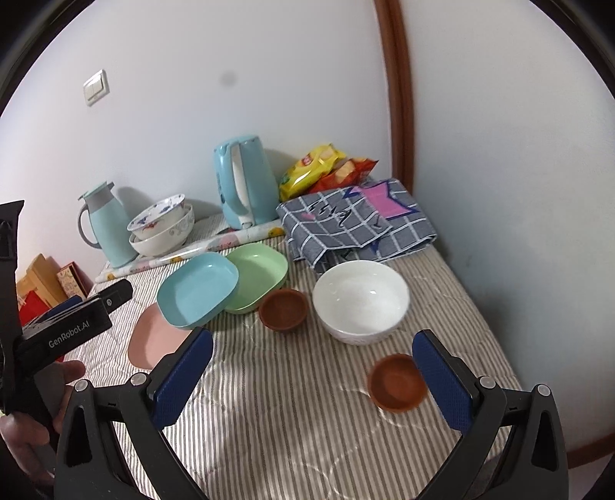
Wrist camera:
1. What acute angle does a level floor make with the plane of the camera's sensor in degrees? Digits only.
51
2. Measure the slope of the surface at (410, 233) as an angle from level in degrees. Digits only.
29
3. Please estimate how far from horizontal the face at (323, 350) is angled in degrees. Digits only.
0
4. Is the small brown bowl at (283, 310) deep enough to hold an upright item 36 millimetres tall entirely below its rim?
nope
